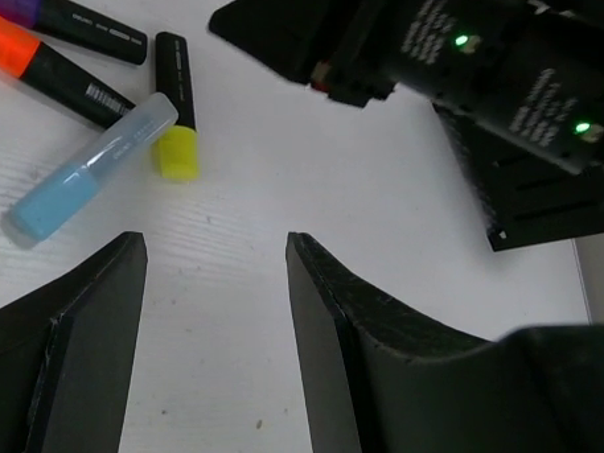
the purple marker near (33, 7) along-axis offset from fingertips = 18.5 cm
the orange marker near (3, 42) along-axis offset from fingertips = 15.5 cm
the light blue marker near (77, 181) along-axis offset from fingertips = 9.6 cm
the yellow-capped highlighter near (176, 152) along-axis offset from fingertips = 14.3 cm
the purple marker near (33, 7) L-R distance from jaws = Left: 10.9 cm
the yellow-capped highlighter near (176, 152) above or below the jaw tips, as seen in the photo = Above
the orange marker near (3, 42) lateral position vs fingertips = Left: 11.9 cm
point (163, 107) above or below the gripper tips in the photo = Above
